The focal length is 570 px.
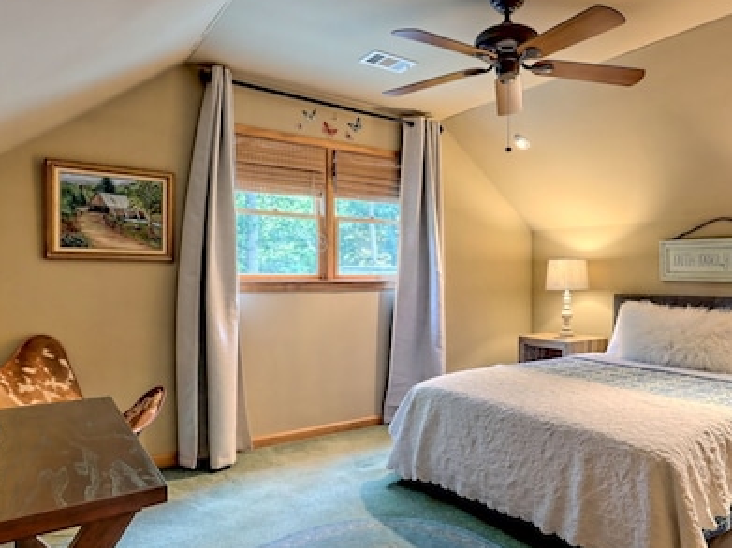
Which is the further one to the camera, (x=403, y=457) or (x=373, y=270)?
(x=373, y=270)

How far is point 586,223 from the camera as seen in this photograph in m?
4.71

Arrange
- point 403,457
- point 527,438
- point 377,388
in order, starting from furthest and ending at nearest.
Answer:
point 377,388
point 403,457
point 527,438

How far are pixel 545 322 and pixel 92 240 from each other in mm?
3706

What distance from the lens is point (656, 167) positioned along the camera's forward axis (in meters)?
3.76

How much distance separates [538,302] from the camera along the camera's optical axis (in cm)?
528

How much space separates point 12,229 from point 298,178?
5.58ft

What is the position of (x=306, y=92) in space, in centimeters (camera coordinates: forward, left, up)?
(413, 40, 128)

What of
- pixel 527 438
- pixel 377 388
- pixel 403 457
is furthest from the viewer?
pixel 377 388

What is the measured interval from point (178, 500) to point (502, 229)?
11.2ft

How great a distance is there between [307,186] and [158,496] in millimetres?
3197

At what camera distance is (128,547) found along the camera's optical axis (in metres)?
2.64

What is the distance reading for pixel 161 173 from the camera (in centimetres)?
369

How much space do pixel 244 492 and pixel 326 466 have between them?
1.82 feet

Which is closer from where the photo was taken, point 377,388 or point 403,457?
point 403,457

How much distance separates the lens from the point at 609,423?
221cm

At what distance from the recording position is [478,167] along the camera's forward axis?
4956 mm

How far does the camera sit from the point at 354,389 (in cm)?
443

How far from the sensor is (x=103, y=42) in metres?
2.45

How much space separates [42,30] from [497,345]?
4.15 m

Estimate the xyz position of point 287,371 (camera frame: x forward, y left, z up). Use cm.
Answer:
(414, 53, -69)

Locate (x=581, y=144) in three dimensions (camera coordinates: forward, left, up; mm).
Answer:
(3986, -1581, 943)
